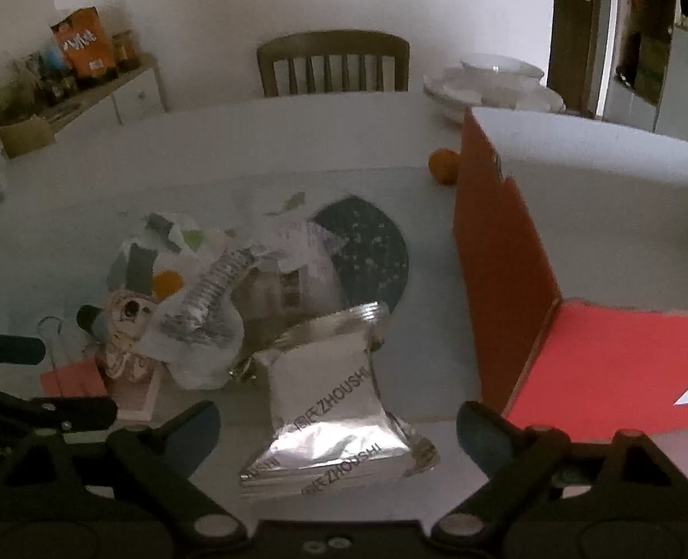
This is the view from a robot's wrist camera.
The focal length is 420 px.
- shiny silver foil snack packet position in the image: (333, 403)
